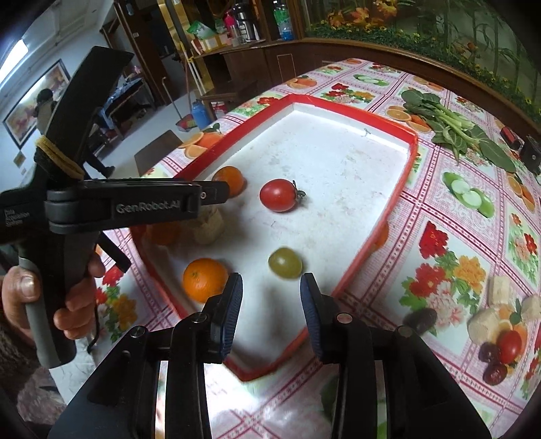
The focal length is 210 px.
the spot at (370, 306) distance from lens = 136 mm.
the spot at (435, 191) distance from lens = 171 mm.
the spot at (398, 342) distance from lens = 59 mm.
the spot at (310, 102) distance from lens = 265 mm.
